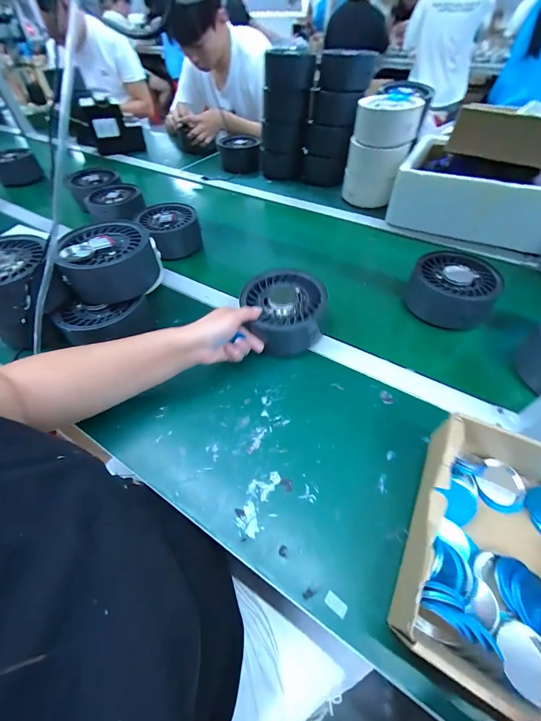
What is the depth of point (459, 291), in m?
0.48
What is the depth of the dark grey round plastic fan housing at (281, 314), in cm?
48.4
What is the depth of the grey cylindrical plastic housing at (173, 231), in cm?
67.0
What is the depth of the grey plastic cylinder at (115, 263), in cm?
46.8
